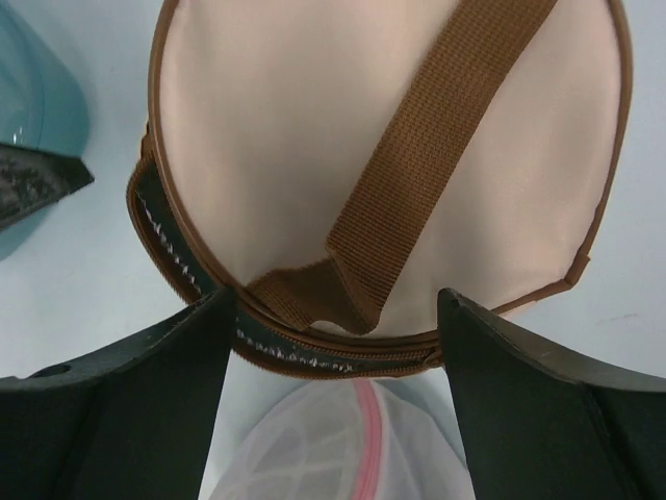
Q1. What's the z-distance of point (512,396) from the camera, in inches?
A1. roughly 3.3 in

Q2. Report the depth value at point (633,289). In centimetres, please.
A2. roughly 26.1 cm

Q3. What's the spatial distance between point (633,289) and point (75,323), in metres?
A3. roughly 0.451 m

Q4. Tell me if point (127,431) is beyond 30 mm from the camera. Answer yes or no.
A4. yes

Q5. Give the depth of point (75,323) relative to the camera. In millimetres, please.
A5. roughly 374 mm

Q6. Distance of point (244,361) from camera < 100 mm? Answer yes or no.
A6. no

